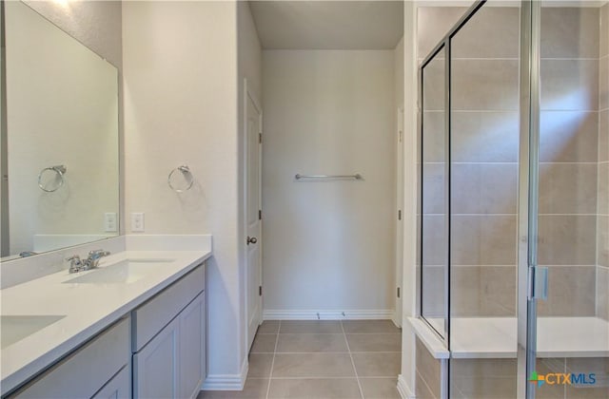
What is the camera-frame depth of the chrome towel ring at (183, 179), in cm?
185.5
